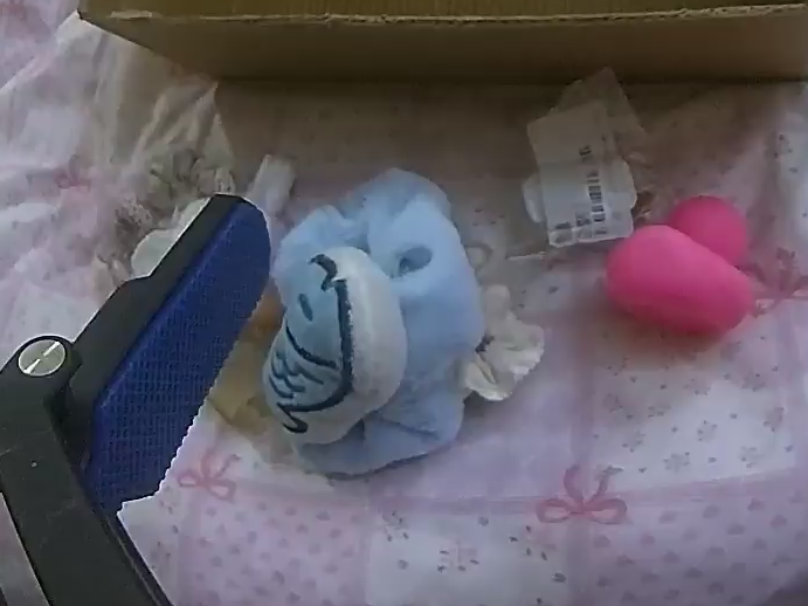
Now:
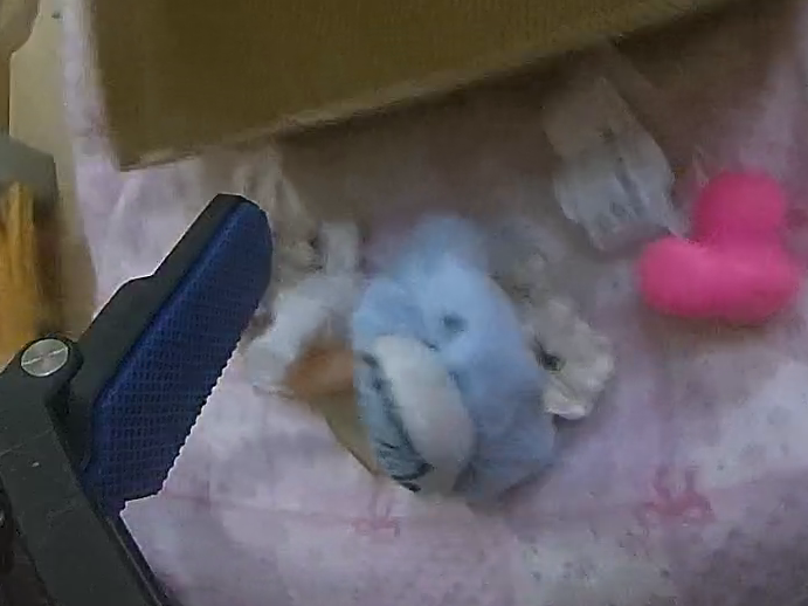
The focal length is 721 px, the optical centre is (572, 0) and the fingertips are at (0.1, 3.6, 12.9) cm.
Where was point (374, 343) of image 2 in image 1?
[332, 250]
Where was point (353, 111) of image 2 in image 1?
[358, 27]
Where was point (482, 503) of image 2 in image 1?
[349, 477]
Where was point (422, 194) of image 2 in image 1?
[370, 165]
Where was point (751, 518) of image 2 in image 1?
[666, 525]
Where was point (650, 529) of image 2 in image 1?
[552, 525]
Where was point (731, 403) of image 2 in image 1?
[655, 414]
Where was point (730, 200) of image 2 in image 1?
[700, 219]
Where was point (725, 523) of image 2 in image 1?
[638, 527]
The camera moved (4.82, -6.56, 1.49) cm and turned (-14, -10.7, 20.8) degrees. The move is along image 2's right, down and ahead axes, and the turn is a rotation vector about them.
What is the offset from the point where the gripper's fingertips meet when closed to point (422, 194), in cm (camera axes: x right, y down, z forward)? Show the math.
Match in image 1: (370, 165)
Lens distortion: small
Without the rotation = (370, 165) rotated by (14, 10.7, -20.8) degrees = (548, 21)
Shift in y = 21 - 194 = -173 px
Pixels from centre = 21 - 0 = 21 px
Depth = (focal length * move down - pixels from centre * move ahead) / shift = (721 * (-6.56) - 21 * 1.49) / (-173) = (-4729.76 - 31.29) / (-173) = -4761.05 / (-173) = 27.5 cm
Right of the camera ~ -5.9 cm
Down from the camera ~ 7.7 cm
From the fingertips = (right, down, depth) - fingertips = (-5.9, 7.7, 27.5) - (0.1, 3.6, 12.9) = (-6.0, 4.1, 14.6) cm
Between the fingers? no
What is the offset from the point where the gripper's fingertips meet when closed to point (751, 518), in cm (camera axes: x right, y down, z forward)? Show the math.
Match in image 1: (666, 525)
Lens distortion: too large to triangulate
Depth by eye ~ 15.9 cm
Right of the camera ~ 5.0 cm
Down from the camera ~ 14.5 cm
From the fingertips = (right, down, depth) - fingertips = (5.0, 14.5, 15.9) - (0.1, 3.6, 12.9) = (4.9, 10.9, 3.0) cm
Between the fingers? no
